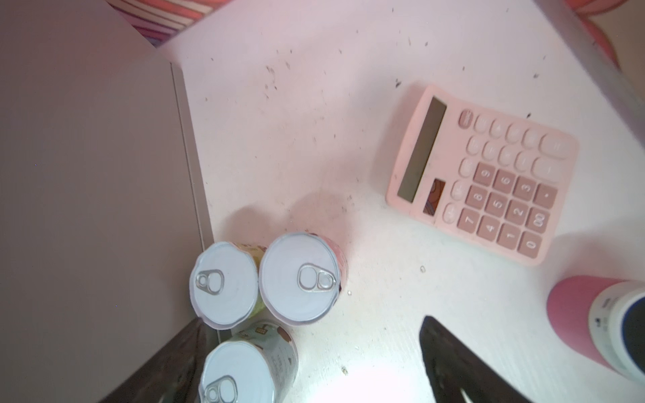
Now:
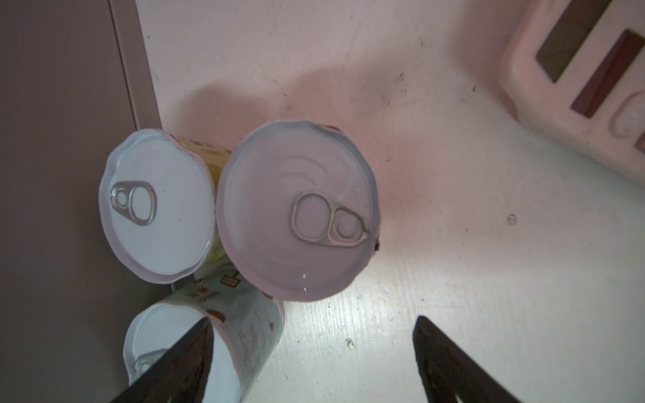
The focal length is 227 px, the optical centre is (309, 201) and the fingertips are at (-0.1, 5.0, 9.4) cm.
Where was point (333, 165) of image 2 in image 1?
[316, 251]
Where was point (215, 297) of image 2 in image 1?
[254, 338]
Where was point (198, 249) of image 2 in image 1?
[247, 305]
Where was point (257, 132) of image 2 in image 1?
[278, 239]
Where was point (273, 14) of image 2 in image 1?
[279, 169]
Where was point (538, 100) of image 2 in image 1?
[406, 211]
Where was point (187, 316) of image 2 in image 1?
[241, 348]
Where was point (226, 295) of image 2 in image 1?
[260, 338]
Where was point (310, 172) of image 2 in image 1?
[305, 255]
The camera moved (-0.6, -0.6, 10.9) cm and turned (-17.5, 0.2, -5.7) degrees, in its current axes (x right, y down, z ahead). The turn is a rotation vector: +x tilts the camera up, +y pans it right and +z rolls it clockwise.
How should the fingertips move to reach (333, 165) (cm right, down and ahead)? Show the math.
In image 1: (316, 251)
Lens distortion: small
With the camera's turn undone = (316, 251) rotated by (17.5, -0.2, 5.7) degrees = (314, 181)
Disparity in x = 314 - 333 = -19 px
Pixels from centre = 314 - 309 = 5 px
Depth = (focal length · move right - pixels from centre · move ahead) / disparity = (227 · (-0.6) - 5 · 10.9) / (-19) = (-136.2 - 54.5) / (-19) = -190.7 / (-19) = 10.0 cm
Right of the camera = (x - centre x) · depth / focal length = (333 - 309) · 10.0 / 227 = 1.1 cm
Down from the camera = (y - centre y) · depth / focal length = (165 - 201) · 10.0 / 227 = -1.6 cm
Offset = (right, down, depth) - fingertips = (1.1, -1.6, 10.0) - (-0.1, 5.0, 9.4) = (1.2, -6.6, 0.6) cm
Between the fingers? no
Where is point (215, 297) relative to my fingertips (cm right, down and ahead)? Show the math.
In image 1: (254, 338)
Lens distortion: small, but non-square pixels can throw off triangulation
Depth ≈ 13.4 cm
Right of the camera ≈ -5.5 cm
Down from the camera ≈ 5.3 cm
Offset = (right, down, depth) - fingertips = (-5.5, 5.3, 13.4) - (-0.1, 5.0, 9.4) = (-5.4, 0.3, 4.0) cm
Between the fingers? no
